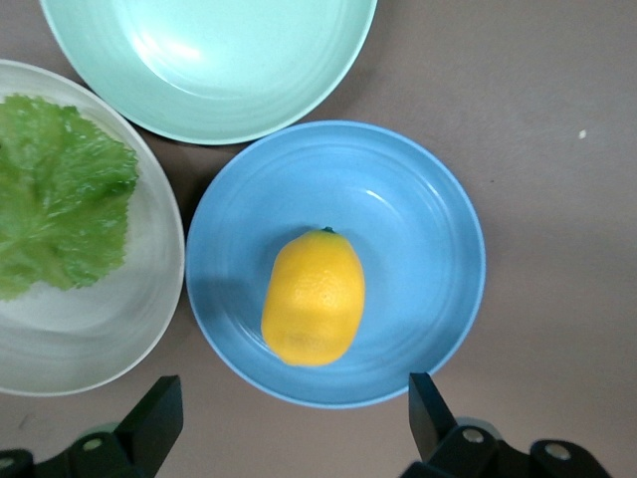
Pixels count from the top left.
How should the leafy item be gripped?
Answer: Hold it gently by its thicker part so that it doesn't tear or get crushed.
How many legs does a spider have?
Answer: A spider has eight legs.
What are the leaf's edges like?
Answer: Ruffled and curly
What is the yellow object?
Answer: A lemon
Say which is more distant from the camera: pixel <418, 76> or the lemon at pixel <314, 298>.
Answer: pixel <418, 76>
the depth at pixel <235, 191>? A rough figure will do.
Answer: 25 cm
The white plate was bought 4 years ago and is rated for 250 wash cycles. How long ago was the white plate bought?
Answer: The white plate was bought 4 years ago.
